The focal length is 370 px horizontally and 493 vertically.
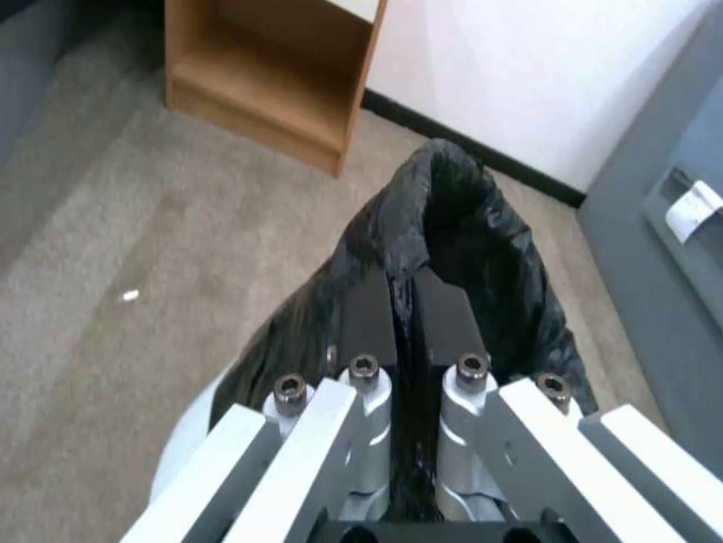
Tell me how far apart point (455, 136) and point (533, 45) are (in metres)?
0.275

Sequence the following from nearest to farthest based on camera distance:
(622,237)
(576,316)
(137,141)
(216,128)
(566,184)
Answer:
(137,141), (216,128), (576,316), (622,237), (566,184)

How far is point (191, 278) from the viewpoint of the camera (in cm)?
60.1

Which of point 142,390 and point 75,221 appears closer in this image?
point 142,390

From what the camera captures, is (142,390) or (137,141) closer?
(142,390)

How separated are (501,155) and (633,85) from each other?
1.244 ft

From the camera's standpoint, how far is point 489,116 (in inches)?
44.35

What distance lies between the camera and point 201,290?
0.596m

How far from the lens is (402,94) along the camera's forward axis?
1.105 metres

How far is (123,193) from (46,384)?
28.4 centimetres

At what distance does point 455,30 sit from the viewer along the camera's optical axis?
3.315ft

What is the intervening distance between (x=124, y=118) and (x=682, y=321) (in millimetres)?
1228

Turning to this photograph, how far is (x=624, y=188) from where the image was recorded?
3.541 ft

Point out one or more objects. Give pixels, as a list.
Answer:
- black bag (452, 263)

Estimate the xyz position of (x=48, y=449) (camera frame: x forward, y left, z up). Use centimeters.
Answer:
(41.6, 35.1, -14.9)

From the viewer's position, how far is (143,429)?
0.458 meters

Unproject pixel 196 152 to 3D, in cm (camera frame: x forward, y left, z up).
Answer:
(77.0, 33.9, 18.5)

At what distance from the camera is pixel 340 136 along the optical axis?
34.16 inches
